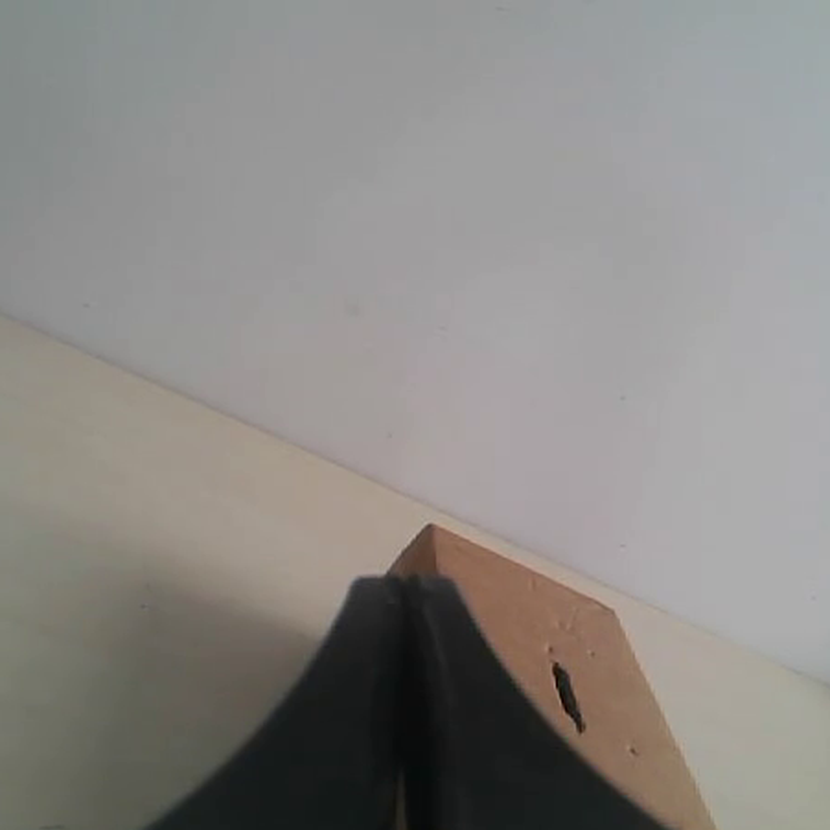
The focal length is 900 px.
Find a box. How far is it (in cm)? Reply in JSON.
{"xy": [628, 738], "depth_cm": 42.8}
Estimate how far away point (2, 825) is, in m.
0.343
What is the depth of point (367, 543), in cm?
66.1
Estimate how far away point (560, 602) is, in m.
0.508
